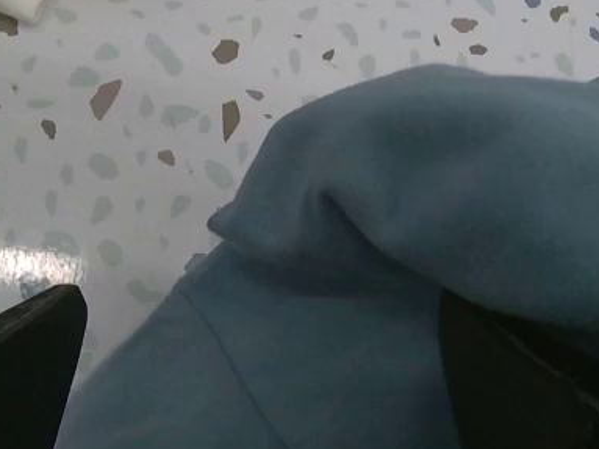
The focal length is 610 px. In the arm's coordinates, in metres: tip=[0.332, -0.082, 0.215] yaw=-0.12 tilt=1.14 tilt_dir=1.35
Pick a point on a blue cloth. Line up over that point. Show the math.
Blue cloth: pixel (340, 241)
Spot straight below the gripper: (195, 346)
Gap right in the picture ≈ 0.017 m
Gap up in the picture ≈ 0.013 m
Picture right, in the arm's axes = (cos(yaw), sin(yaw)) = (cos(-0.12), sin(-0.12)) = (0.993, -0.120)
Picture up, in the arm's axes = (-sin(yaw), cos(yaw)) = (0.120, 0.993)
Move = gap right · picture right + gap up · picture up = 0.017 · (0.993, -0.120) + 0.013 · (0.120, 0.993) = (0.018, 0.011) m
New position = tip + move = (0.332, -0.082) + (0.018, 0.011) = (0.350, -0.071) m
Length of the move = √(0.018² + 0.011²) = 0.021 m
Lined up already (within 0.02 m)? 0.021 ≥ 0.02, so no
